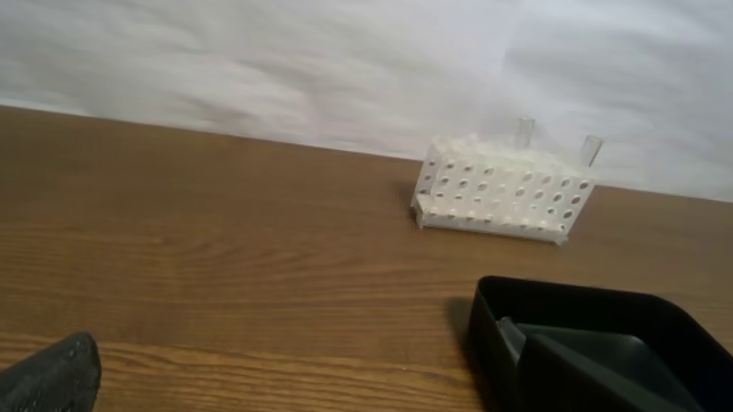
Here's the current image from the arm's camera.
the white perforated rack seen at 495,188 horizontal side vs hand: Right.
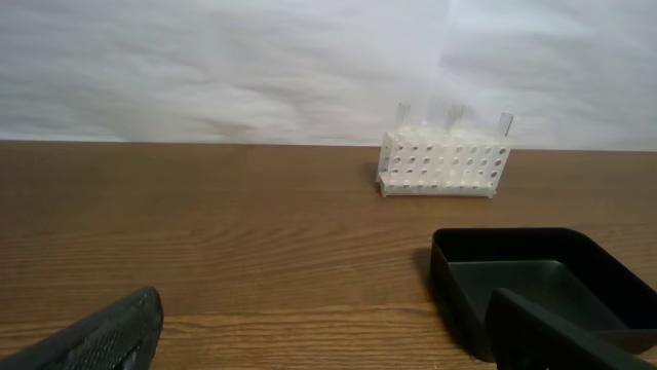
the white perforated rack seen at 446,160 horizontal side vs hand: Right.
